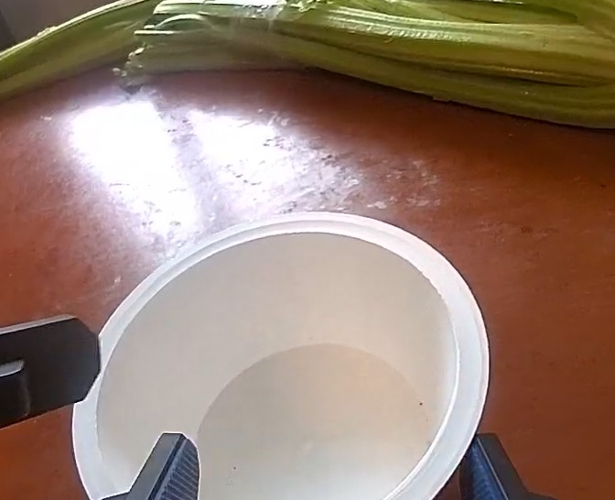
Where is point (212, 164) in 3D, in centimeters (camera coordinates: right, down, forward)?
(-5.2, -4.7, 30.7)

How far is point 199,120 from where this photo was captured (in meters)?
0.347

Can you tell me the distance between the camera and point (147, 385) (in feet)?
0.511

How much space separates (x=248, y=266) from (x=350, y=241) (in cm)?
3.2

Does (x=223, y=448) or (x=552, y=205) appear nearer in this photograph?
(x=223, y=448)

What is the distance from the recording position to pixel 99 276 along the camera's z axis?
10.35 inches

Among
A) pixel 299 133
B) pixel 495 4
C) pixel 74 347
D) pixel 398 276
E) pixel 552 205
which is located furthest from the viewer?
pixel 299 133

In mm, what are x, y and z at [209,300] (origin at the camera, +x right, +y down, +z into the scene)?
(-30, 15, 169)

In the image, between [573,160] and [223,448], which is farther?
[573,160]

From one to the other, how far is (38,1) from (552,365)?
1446mm

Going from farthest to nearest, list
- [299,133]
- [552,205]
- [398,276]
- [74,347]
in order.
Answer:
[299,133] → [552,205] → [398,276] → [74,347]

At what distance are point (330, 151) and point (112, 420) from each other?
0.187m

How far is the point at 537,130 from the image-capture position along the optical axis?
262mm

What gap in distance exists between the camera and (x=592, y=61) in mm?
227

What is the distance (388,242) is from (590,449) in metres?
0.089

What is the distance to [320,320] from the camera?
0.566 feet

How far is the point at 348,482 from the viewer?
14.6cm

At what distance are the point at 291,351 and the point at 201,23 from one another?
285mm

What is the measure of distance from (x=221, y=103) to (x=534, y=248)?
8.85 inches

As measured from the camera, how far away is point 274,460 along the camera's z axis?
157mm

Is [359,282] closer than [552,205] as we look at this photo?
Yes

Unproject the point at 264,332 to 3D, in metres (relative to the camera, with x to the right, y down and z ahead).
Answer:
(-0.013, 0.026, 0.175)

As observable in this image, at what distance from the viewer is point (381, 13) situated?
28.7 cm
